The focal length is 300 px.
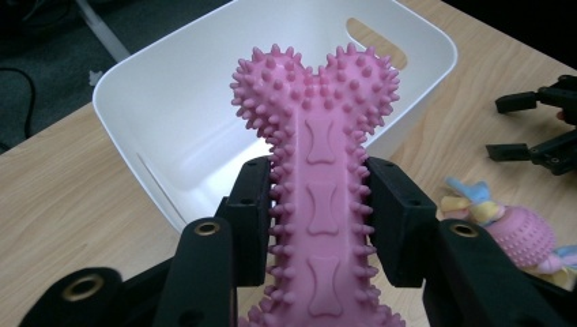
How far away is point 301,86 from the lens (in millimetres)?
84

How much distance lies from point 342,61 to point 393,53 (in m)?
0.410

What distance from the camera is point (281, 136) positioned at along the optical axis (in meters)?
0.081

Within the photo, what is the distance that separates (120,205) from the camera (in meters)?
0.334

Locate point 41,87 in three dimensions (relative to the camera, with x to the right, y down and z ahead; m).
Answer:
(-1.051, -0.321, 1.249)

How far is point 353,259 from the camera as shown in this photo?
6.8cm

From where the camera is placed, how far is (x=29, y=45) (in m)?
1.363

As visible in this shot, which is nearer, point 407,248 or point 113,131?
point 407,248

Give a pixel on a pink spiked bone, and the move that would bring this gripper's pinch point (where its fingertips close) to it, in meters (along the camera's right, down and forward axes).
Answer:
[320, 169], offset (-0.002, -0.005, -0.036)

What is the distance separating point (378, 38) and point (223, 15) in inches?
11.04

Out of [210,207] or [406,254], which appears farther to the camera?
[210,207]

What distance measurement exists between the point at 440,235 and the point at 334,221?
24 mm

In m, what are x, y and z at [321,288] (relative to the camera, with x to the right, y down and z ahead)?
(0.008, 0.028, 0.065)

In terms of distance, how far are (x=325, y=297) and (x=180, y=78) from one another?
266 millimetres

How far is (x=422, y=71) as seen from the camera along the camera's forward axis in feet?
0.904

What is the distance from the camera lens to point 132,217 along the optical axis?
32.7 cm

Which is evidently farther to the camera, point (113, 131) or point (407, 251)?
point (113, 131)

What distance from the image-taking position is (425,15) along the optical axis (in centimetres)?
48.0
